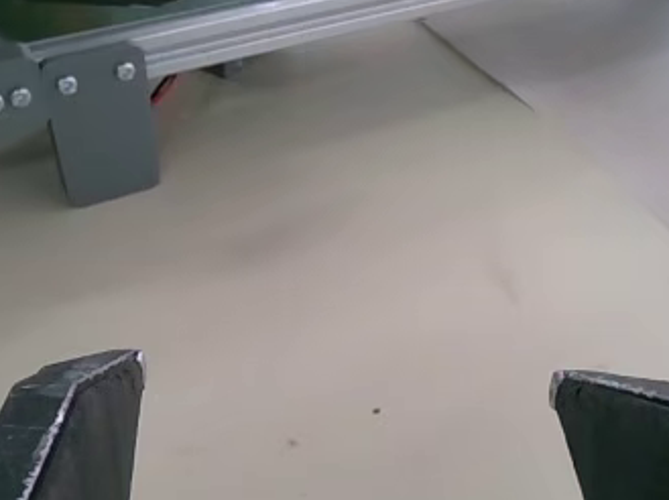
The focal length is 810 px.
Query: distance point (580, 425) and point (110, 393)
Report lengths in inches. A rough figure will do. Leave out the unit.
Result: 2
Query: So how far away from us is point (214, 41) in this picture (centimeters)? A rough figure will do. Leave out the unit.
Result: 33
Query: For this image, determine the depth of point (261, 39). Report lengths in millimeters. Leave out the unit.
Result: 339
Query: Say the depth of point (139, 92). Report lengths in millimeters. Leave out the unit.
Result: 320
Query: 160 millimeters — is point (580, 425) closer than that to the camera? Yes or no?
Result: yes
